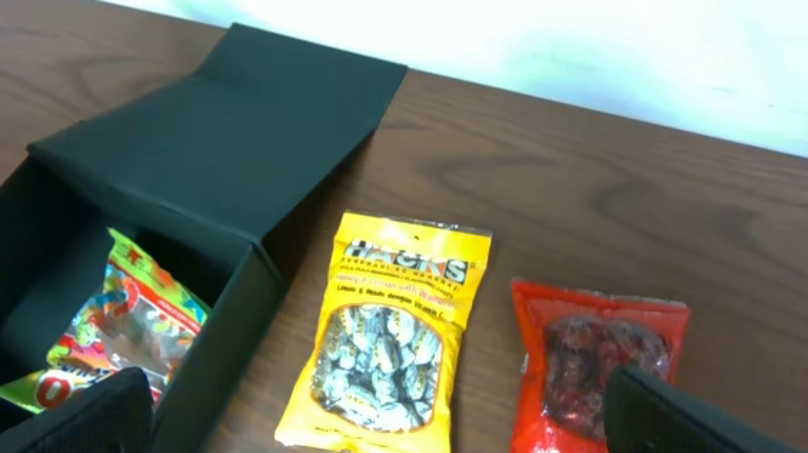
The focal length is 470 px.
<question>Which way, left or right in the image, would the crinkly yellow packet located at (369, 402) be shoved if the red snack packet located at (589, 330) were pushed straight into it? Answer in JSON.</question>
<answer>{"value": "left"}</answer>
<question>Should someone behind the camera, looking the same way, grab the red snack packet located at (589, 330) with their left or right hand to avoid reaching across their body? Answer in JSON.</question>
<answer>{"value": "right"}</answer>
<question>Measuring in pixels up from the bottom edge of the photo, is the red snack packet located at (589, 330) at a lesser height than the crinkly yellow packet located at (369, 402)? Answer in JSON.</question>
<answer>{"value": "no"}</answer>
